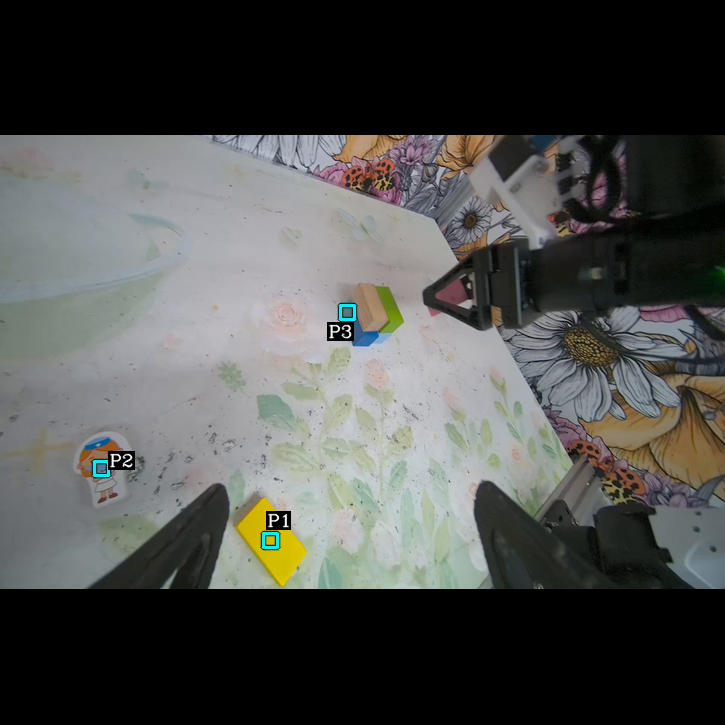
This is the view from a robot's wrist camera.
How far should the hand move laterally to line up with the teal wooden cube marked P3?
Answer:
left by 0.6 cm
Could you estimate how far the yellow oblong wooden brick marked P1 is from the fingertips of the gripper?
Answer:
17.8 cm
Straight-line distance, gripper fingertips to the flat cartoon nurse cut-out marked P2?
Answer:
20.9 cm
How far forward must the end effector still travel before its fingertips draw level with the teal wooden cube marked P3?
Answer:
31.7 cm
